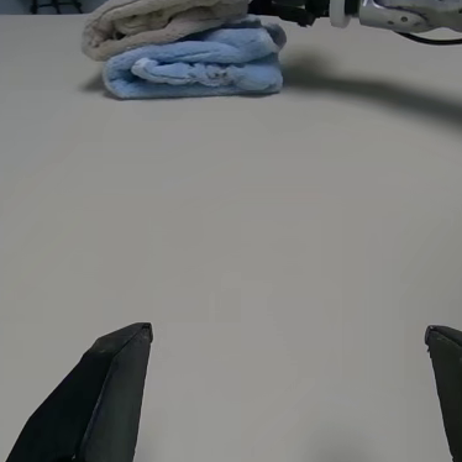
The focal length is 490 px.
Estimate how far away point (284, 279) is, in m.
0.270
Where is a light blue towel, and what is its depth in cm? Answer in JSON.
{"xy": [231, 58], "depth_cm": 46.5}
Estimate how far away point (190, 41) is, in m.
0.471
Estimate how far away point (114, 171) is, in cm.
37.3
